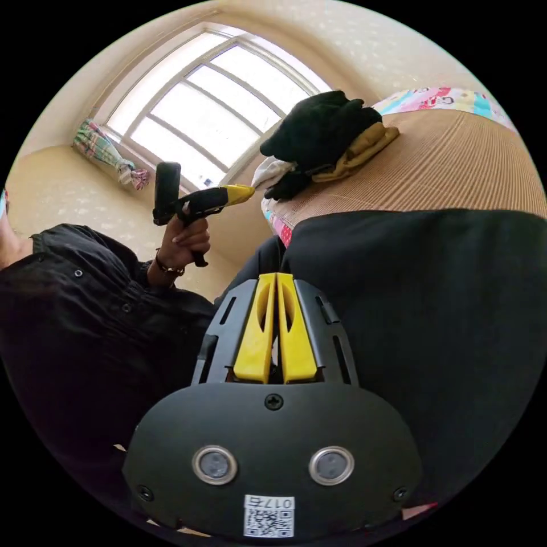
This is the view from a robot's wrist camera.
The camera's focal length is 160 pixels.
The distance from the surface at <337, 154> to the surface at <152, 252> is 136.2 centimetres.
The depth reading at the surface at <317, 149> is 36.8 centimetres.
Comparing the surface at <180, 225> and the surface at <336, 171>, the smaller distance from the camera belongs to the surface at <180, 225>.
